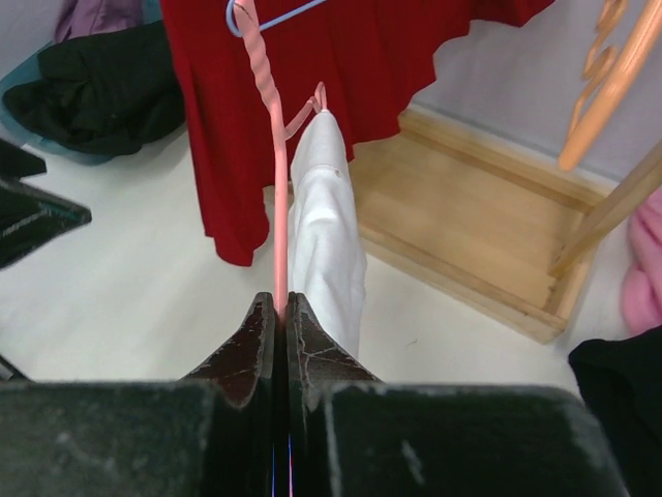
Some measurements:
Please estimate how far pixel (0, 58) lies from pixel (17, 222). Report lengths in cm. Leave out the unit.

62

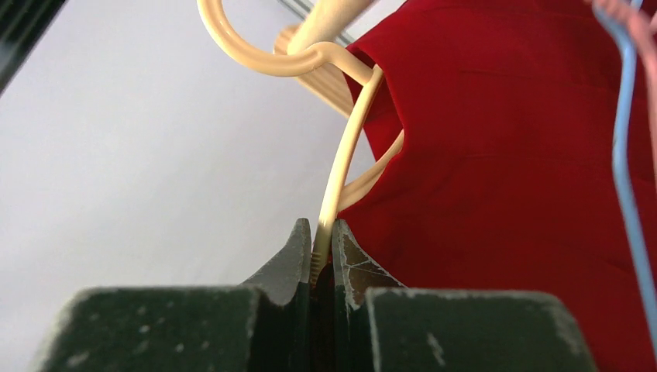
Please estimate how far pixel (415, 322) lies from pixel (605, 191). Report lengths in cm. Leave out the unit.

21

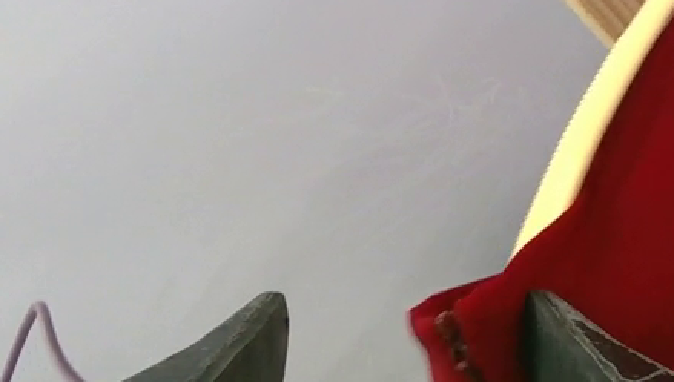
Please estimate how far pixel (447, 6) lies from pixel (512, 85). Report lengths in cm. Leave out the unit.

12

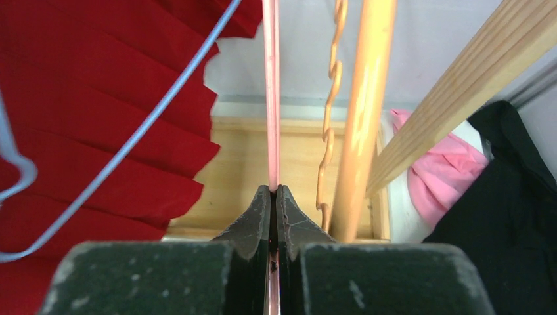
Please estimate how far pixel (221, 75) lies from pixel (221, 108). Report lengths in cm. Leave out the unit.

8

